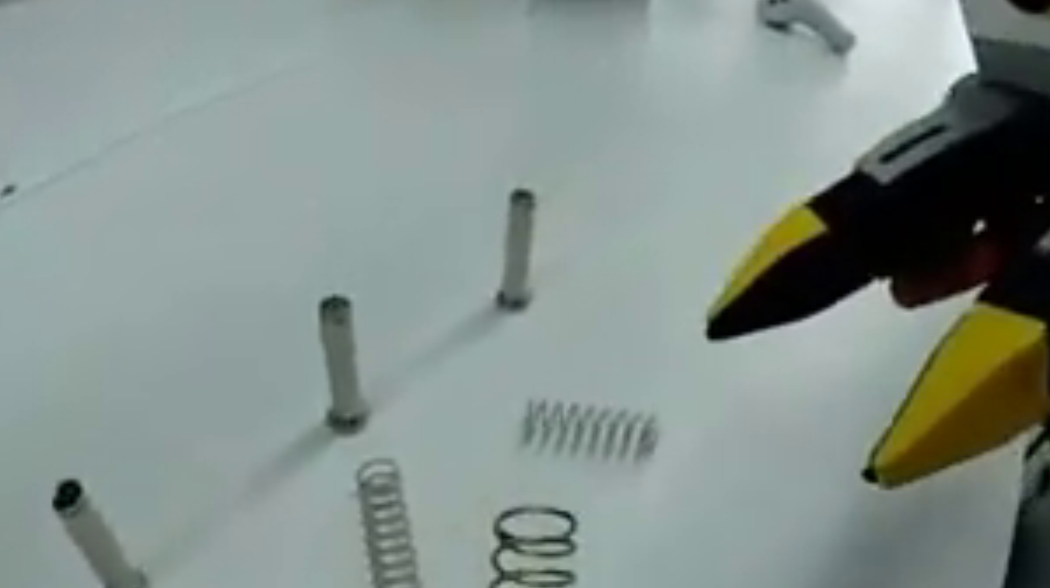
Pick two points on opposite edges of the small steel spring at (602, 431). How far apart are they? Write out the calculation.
Real size ≈ 5.3 cm
Edges: (522, 423), (655, 437)
Size in the image = sqrt((655 - 522)^2 + (437 - 423)^2) = 134 px
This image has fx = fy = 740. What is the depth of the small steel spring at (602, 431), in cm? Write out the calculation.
Depth = focal length * real size / size in the image = 740 * 5.3 / 134 = 29.3 cm
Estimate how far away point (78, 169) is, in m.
0.416
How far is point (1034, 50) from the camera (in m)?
0.166
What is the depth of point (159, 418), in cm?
27.4
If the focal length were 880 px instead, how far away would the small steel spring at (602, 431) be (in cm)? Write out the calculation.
Depth = focal length * real size / size in the image = 880 * 5.3 / 134 = 34.8 cm
